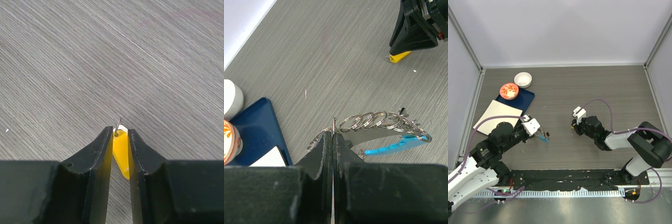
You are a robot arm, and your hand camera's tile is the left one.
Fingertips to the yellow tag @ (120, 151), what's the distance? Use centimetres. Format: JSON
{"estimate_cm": 2.6}
